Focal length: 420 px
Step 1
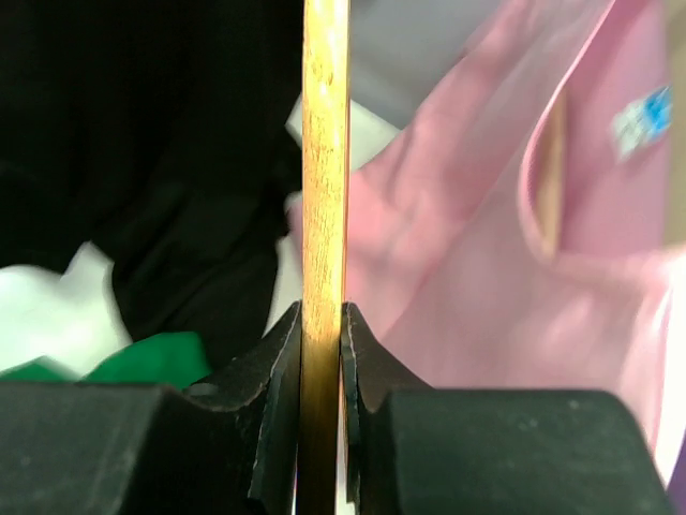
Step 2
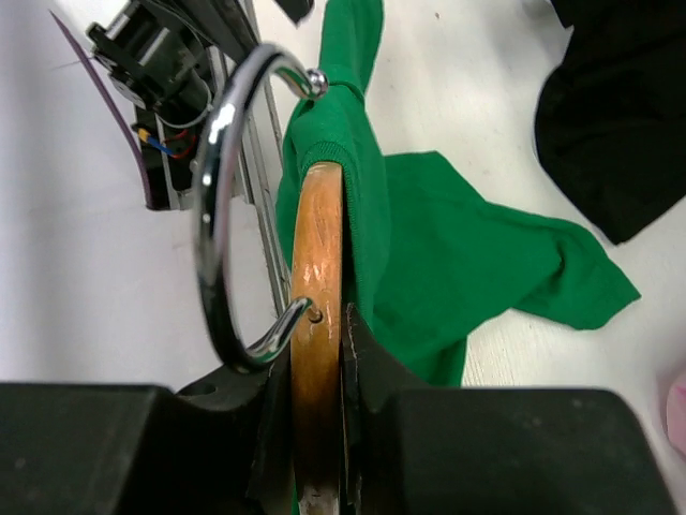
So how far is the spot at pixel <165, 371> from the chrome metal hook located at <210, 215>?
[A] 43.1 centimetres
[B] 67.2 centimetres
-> [A] 43.1 centimetres
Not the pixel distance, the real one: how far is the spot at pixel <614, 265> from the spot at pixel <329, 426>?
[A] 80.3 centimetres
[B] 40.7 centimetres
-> [B] 40.7 centimetres
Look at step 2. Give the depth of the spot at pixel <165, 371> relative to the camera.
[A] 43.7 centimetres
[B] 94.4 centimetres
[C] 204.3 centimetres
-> [A] 43.7 centimetres
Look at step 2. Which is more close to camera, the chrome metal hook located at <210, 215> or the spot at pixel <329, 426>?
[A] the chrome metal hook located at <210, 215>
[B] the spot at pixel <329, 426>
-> [A] the chrome metal hook located at <210, 215>
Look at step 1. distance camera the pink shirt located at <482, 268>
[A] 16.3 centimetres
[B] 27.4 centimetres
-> [B] 27.4 centimetres
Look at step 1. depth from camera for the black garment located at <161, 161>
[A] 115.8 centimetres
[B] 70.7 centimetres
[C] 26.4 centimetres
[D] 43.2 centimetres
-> [D] 43.2 centimetres
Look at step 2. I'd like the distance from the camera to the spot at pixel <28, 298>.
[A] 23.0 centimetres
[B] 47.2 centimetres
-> [B] 47.2 centimetres
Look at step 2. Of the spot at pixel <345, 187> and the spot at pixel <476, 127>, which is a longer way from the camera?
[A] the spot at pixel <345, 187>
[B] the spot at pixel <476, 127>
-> [B] the spot at pixel <476, 127>
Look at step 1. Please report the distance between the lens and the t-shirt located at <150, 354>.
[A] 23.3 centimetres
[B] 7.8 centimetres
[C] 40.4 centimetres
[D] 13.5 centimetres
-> [C] 40.4 centimetres
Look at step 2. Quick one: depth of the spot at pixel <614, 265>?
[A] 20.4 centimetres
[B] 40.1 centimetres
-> [B] 40.1 centimetres
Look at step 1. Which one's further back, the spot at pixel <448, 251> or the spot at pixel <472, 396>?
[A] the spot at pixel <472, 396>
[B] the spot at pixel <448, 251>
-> [B] the spot at pixel <448, 251>
